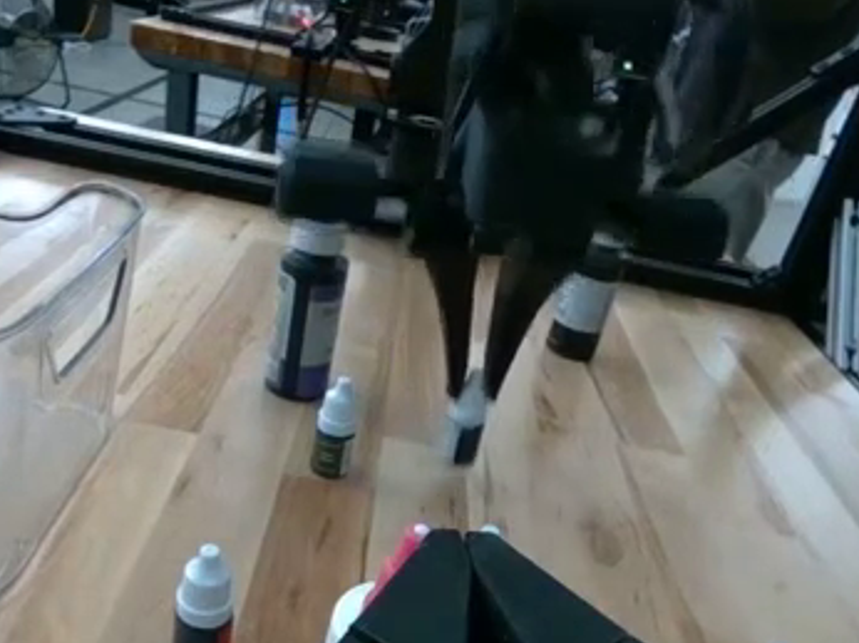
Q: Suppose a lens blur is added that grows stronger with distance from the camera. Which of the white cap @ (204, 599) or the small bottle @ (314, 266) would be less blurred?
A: the white cap
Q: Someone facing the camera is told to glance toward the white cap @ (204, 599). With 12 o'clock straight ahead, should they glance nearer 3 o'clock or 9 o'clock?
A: 3 o'clock
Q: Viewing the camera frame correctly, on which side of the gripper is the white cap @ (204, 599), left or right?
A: left
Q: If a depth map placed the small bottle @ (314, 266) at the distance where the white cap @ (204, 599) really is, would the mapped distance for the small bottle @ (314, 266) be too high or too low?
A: too low
